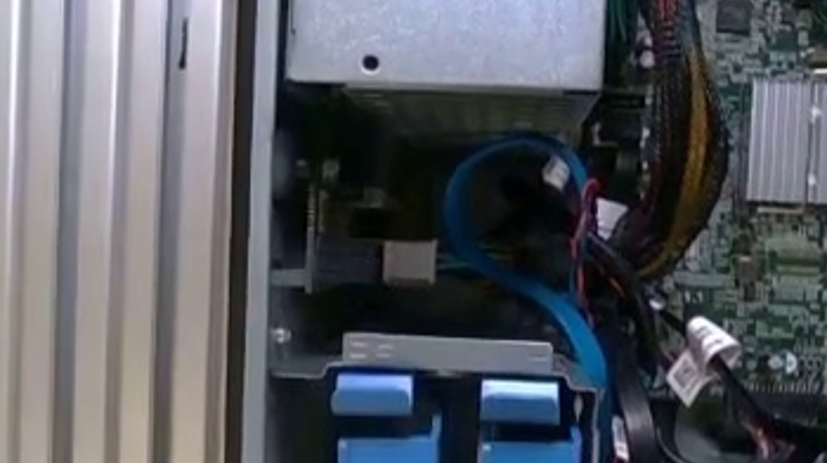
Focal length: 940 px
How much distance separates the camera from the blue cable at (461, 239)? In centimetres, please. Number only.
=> 25.7
